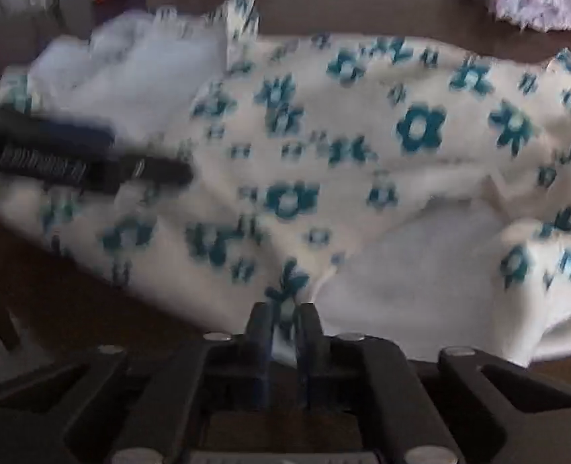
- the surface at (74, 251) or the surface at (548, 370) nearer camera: The surface at (548, 370).
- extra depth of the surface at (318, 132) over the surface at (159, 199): 0.045 m.
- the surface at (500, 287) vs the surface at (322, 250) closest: The surface at (500, 287).
